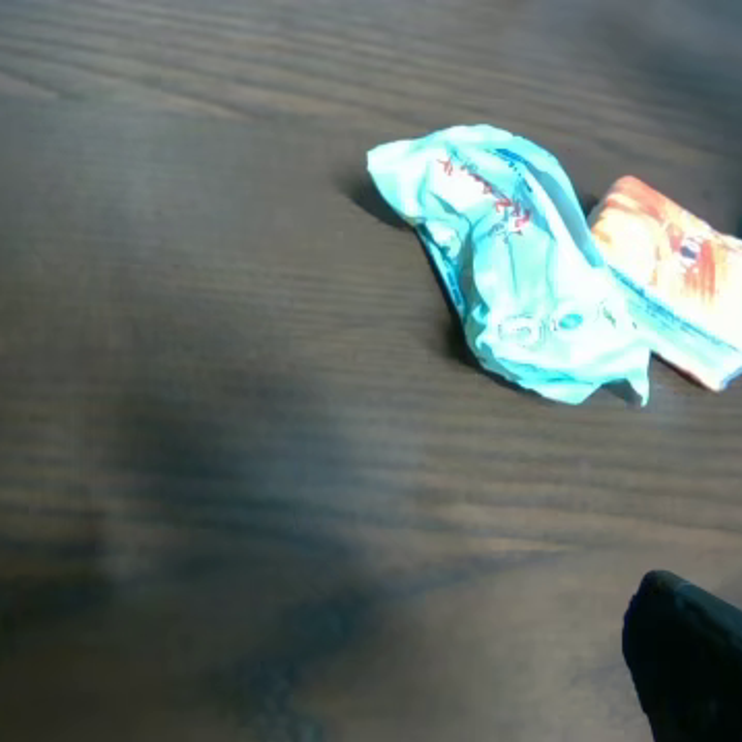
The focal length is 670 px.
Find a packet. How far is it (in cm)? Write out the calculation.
Pixel: (474, 184)
Edges: (442, 130), (593, 390)
Apparent size = √((593 − 442)² + (390 − 130)²) = 301 px
Actual size ≈ 10.2 cm
Depth = focal length × actual size ÷ apparent size = 670 × 10.2 ÷ 301 = 22.7 cm
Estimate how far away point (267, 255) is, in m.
0.239
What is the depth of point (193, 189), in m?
0.247
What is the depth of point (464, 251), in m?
0.226
